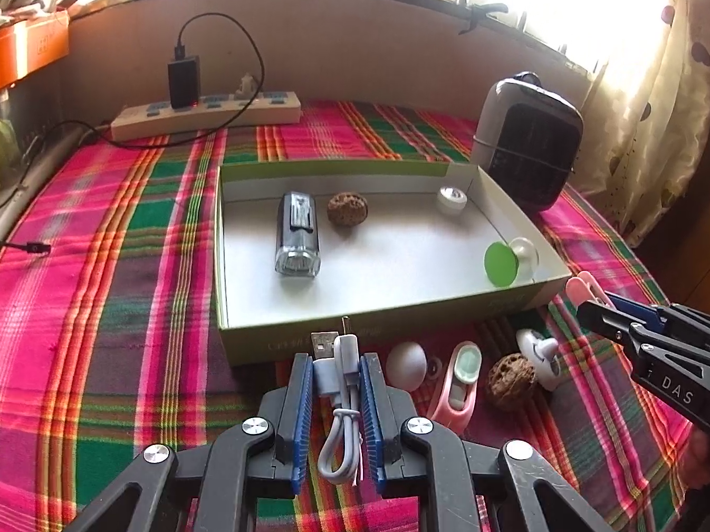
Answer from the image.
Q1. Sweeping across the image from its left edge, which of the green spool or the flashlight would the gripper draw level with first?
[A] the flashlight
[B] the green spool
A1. [A]

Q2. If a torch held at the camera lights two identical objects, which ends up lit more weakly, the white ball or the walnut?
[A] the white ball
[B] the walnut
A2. [B]

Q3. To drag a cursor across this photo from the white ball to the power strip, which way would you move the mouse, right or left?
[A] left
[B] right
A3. [A]

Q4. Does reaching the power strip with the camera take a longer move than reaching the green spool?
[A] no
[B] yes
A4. [B]

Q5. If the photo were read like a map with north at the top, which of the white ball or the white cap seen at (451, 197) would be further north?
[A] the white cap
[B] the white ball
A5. [A]

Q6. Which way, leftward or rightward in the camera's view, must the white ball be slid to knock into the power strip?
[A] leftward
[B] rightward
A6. [A]

